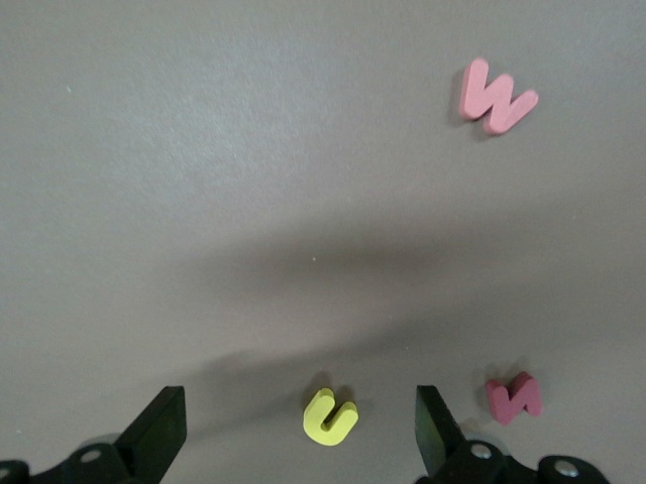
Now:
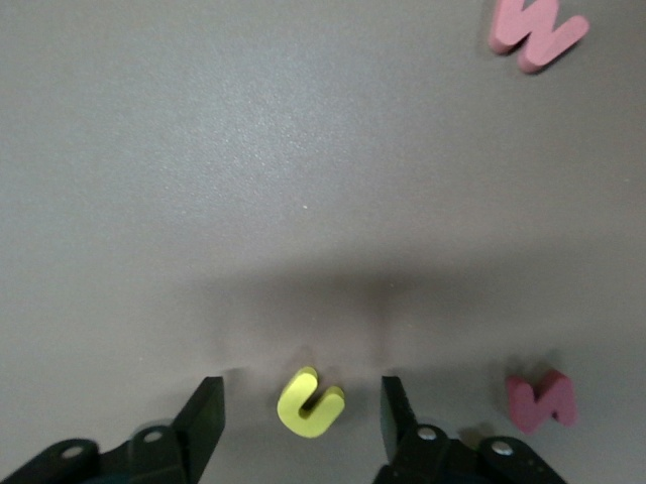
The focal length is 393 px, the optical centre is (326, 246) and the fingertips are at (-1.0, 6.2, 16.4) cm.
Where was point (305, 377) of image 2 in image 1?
[325, 398]
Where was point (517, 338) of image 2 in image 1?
[493, 350]
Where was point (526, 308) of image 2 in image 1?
[499, 325]
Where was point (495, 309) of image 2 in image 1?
[474, 328]
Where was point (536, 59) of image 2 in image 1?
[498, 127]
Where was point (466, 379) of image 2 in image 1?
[456, 385]
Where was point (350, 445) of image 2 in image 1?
[363, 446]
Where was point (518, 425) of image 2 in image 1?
[497, 419]
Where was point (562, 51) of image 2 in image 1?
[518, 120]
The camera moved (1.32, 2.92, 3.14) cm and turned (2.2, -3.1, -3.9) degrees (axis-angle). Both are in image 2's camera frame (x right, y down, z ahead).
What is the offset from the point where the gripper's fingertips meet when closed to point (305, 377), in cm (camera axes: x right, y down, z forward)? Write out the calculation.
Same point in image 1: (325, 398)
Lens distortion: small
Corrected for the turn = (325, 398) rotated by (-2.2, 3.1, 3.9) degrees = (335, 416)
Parallax in y = 416 - 377 = 39 px
Pixels from centre = 416 - 246 = 170 px
Depth = (focal length * move down - pixels from centre * move ahead) / parallax = (393 * 2.92 - 170 * 3.14) / 39 = (1147.56 - 533.8) / 39 = 613.76 / 39 = 15.7 cm
Right of the camera = (x - centre x) * depth / focal length = (305 - 326) * 15.7 / 393 = -0.8 cm
Down from the camera = (y - centre y) * depth / focal length = (377 - 246) * 15.7 / 393 = 5.2 cm
From the fingertips = (right, down, depth) - fingertips = (-0.8, 5.2, 15.7) - (-1.0, 6.2, 16.4) = (0.2, -1.0, -0.7) cm
If I closed now, would that point be between the fingertips? yes
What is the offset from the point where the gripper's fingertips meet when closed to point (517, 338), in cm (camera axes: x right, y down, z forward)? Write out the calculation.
Same point in image 1: (493, 350)
Lens distortion: small
Corrected for the turn = (493, 350) rotated by (-2.2, 3.1, 3.9) degrees = (513, 381)
Parallax in y = 381 - 338 = 43 px
Pixels from centre = 381 - 246 = 135 px
Depth = (focal length * move down - pixels from centre * move ahead) / parallax = (393 * 2.92 - 135 * 3.14) / 43 = (1147.56 - 423.9) / 43 = 723.66 / 43 = 16.8 cm
Right of the camera = (x - centre x) * depth / focal length = (517 - 326) * 16.8 / 393 = 8.2 cm
Down from the camera = (y - centre y) * depth / focal length = (338 - 246) * 16.8 / 393 = 3.9 cm
From the fingertips = (right, down, depth) - fingertips = (8.2, 3.9, 16.8) - (-1.0, 6.2, 16.4) = (9.2, -2.3, 0.4) cm
If I closed now, would that point be between the fingertips? no
